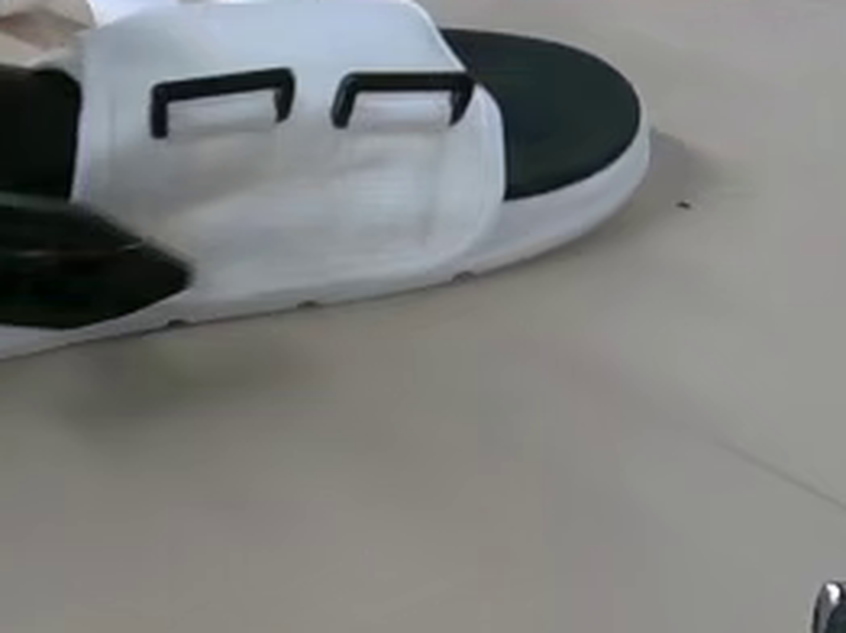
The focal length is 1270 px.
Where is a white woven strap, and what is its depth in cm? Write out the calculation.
Location: (305, 146)
Opposite edges: (78, 154), (500, 144)
Span in pixels = √((500 − 78)² + (154 − 144)²) = 422 px
Physical span ≈ 10.1 cm
Distance from the camera = focal length × physical span ÷ span in pixels = 1270 × 10.1 ÷ 422 = 30.4 cm
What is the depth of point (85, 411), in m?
0.283
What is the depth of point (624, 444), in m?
0.258
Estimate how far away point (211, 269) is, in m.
0.301
